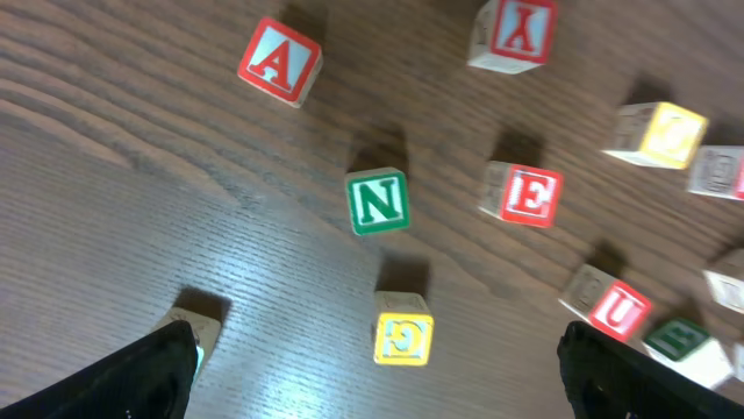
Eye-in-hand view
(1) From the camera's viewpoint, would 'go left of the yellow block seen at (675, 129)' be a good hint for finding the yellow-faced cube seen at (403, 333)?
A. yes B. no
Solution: A
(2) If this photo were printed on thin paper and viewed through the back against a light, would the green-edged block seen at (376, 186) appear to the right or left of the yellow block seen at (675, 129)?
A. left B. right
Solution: B
